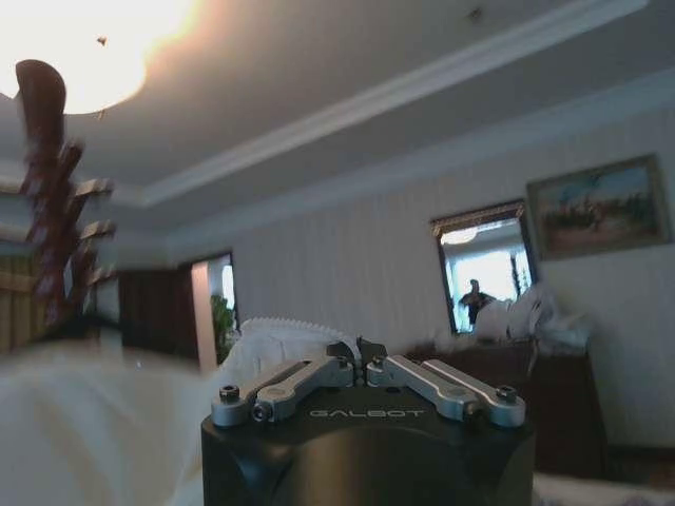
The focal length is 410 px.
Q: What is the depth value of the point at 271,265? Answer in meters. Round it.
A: 4.4 metres
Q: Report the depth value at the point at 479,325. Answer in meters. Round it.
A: 3.0 metres
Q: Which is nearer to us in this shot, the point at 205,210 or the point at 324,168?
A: the point at 324,168
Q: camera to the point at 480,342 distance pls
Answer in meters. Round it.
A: 2.9 metres
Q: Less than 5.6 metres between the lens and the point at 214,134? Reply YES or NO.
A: YES
